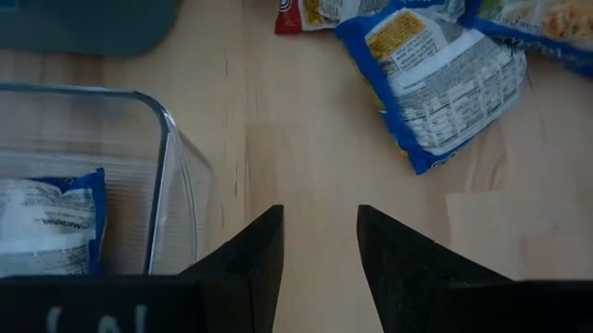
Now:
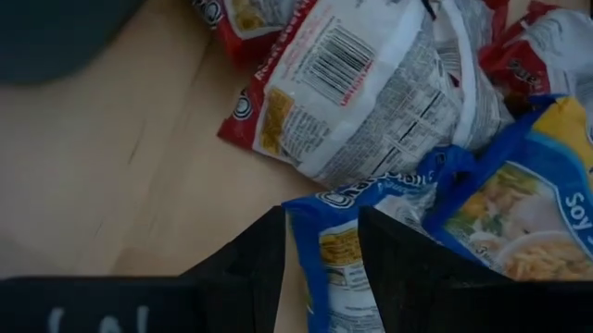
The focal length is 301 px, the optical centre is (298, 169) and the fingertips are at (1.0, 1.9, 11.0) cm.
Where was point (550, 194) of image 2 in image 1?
out of view
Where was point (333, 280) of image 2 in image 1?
[388, 72]
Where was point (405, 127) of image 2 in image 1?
out of view
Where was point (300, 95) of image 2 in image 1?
out of view
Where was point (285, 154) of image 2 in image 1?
[327, 20]
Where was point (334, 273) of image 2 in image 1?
[387, 64]
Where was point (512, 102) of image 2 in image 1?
out of view
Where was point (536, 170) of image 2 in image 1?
out of view
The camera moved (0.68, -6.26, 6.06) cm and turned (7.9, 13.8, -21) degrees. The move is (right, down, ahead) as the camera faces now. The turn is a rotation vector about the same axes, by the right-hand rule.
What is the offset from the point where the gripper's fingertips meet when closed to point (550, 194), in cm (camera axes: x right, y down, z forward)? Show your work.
Same point in image 1: out of view, so can't triangulate
Depth: about 15.4 cm
Right of the camera: about 13.1 cm
Down from the camera: about 1.3 cm
From the fingertips = (right, down, depth) - fingertips = (13.1, 1.3, 15.4) - (1.0, 1.9, 11.0) = (12.1, -0.6, 4.4) cm
If I closed now, would that point be between the fingertips? no
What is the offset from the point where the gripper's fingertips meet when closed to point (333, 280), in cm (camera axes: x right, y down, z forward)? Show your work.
Same point in image 1: (388, 72)
Lens distortion: small
Corrected for the turn = (388, 72) rotated by (-7.9, -13.8, 21) degrees = (332, 142)
Disparity in y = 142 - 280 = -138 px
Pixels from centre = 142 - 169 = -27 px
Depth = (focal length * move down - pixels from centre * move ahead) / disparity = (301 * (-6.26) - (-27) * 6.06) / (-138) = (-1884.26 - (-163.62)) / (-138) = -1720.64 / (-138) = 12.5 cm
Right of the camera = (x - centre x) * depth / focal length = (333 - 298) * 12.5 / 301 = 1.5 cm
Down from the camera = (y - centre y) * depth / focal length = (280 - 169) * 12.5 / 301 = 4.6 cm
From the fingertips = (right, down, depth) - fingertips = (1.5, 4.6, 12.5) - (1.0, 1.9, 11.0) = (0.5, 2.7, 1.5) cm
If I closed now, would that point be between the fingertips? no
